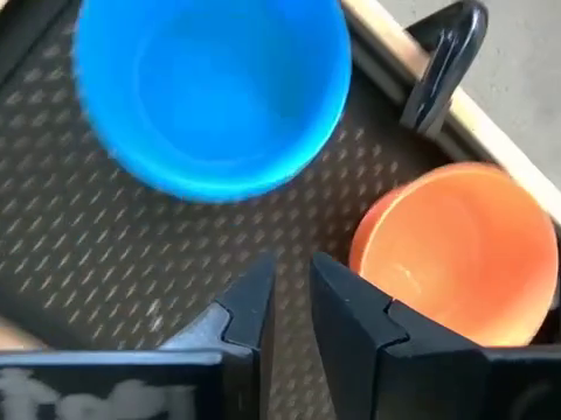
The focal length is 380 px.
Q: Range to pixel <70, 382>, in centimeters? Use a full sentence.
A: Pixel <70, 382> lies at roughly 3.2 centimeters from the camera.
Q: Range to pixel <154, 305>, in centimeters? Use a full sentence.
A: Pixel <154, 305> lies at roughly 22.1 centimeters from the camera.
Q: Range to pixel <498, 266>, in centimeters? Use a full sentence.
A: Pixel <498, 266> lies at roughly 23.4 centimeters from the camera.
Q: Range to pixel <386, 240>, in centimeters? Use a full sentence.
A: Pixel <386, 240> lies at roughly 23.6 centimeters from the camera.
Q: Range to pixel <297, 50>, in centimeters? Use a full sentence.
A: Pixel <297, 50> lies at roughly 19.5 centimeters from the camera.
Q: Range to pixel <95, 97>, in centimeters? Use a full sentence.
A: Pixel <95, 97> lies at roughly 15.9 centimeters from the camera.
